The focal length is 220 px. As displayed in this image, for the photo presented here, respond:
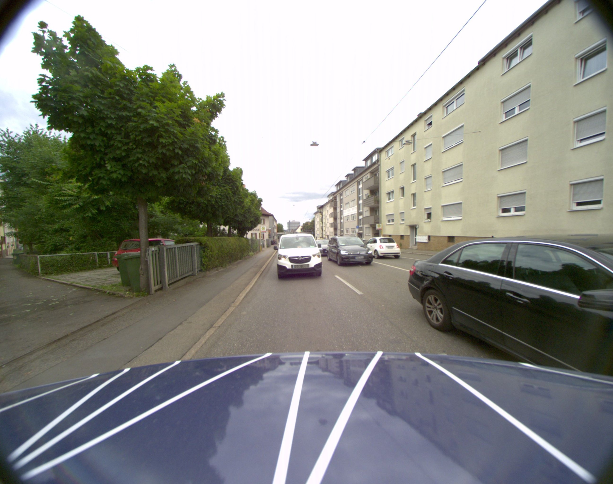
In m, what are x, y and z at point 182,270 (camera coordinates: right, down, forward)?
(-4.18, 0.89, 7.20)

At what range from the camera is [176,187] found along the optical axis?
199 inches

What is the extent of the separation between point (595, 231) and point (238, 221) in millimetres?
17550

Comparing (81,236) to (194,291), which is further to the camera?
(81,236)

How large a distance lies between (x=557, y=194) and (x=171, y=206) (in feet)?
58.2

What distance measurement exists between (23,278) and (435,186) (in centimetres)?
2785

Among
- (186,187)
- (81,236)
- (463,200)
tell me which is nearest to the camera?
(186,187)

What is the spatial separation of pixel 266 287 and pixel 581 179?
14.8 m

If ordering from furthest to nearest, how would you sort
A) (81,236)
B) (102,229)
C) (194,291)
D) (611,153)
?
(102,229) → (81,236) → (611,153) → (194,291)

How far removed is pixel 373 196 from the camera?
30.5m

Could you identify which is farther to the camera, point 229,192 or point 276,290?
point 229,192

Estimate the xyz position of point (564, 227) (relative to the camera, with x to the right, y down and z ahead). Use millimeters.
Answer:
(12502, -814, 10490)

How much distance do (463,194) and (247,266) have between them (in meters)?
16.6

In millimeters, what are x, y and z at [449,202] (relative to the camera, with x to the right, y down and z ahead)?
(11690, -3462, 17736)

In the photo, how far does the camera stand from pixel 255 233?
40.5 m

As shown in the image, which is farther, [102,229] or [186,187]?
[102,229]

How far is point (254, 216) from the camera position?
17862 mm

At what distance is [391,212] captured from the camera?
27530 millimetres

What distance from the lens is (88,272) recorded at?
39.0 feet

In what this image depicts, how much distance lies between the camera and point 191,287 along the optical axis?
23.8 ft

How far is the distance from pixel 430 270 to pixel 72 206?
57.8ft

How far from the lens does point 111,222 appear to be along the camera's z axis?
13.3m

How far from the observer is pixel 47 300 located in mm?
6357
